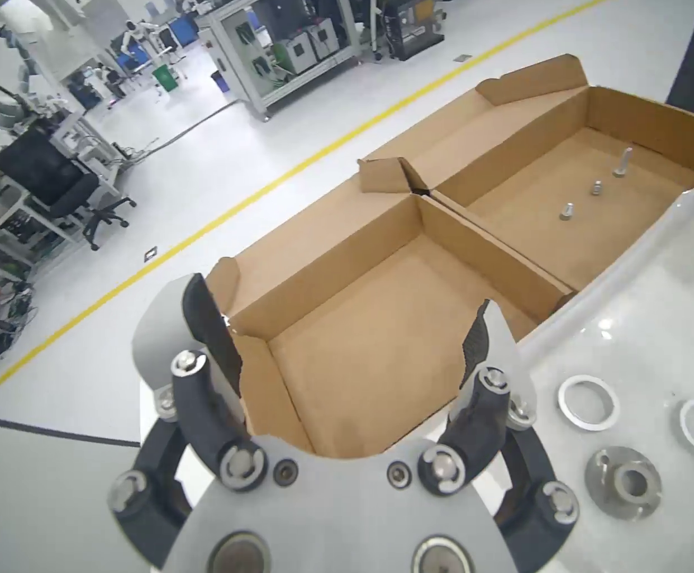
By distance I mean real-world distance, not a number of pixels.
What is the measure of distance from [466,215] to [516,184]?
0.515 feet

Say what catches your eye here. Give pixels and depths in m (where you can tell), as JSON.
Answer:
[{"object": "ring", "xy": [588, 402]}, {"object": "flange", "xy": [624, 479]}, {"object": "bolts", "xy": [597, 187], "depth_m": 0.341}]

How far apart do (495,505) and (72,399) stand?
2293 mm

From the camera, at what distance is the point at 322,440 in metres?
0.29

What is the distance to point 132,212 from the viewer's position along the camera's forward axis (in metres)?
2.60

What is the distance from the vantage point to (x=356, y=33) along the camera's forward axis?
8.572 feet

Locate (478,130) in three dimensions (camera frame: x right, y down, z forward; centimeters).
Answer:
(23.1, -27.5, 46.2)

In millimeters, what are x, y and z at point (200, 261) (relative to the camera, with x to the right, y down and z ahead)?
(-1012, -170, 1800)

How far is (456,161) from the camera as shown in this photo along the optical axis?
0.38m

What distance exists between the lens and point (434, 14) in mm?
2408

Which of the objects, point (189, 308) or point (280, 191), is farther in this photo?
point (280, 191)

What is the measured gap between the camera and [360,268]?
1.295ft

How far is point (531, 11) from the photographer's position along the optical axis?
2.31 metres

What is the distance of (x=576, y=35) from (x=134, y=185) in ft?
14.81

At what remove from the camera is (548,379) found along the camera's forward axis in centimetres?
25.7

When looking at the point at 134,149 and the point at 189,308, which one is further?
the point at 134,149

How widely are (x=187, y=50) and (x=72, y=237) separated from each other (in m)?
4.64

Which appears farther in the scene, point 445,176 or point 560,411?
point 445,176
